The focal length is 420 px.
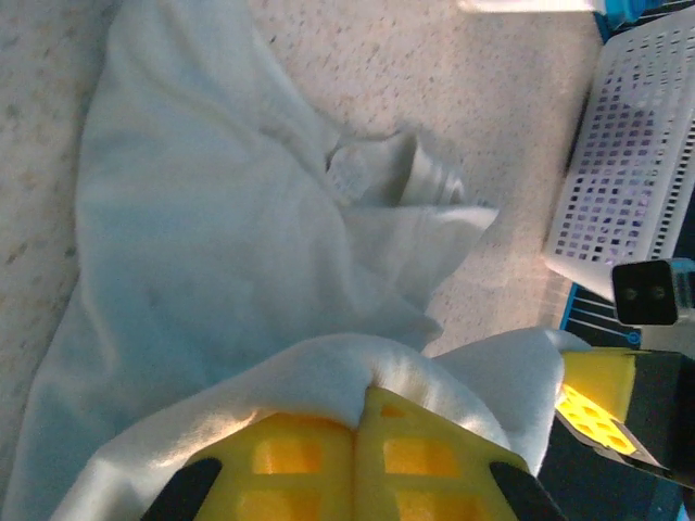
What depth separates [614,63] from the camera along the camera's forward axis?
0.472m

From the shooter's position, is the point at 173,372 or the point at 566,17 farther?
the point at 566,17

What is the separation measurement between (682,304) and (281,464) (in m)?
0.276

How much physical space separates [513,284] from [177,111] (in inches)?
15.55

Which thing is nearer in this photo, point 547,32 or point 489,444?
point 489,444

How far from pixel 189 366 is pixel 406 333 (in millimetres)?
149

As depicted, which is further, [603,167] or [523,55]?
[603,167]

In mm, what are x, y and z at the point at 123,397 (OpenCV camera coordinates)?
(-83, 51, 154)

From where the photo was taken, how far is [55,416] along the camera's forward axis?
14.4 centimetres

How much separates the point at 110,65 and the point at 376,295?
0.176 metres

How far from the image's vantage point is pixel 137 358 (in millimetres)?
157

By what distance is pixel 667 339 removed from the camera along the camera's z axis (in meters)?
0.257

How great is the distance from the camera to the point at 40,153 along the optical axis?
12.9 cm

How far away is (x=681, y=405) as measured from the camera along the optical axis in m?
0.221

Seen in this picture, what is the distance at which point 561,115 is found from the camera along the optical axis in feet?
1.470

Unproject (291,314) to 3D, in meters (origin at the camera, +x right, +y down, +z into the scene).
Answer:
(-0.028, 0.027, 0.211)

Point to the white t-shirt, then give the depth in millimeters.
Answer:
(218,239), 180 millimeters

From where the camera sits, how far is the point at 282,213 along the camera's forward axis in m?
0.202
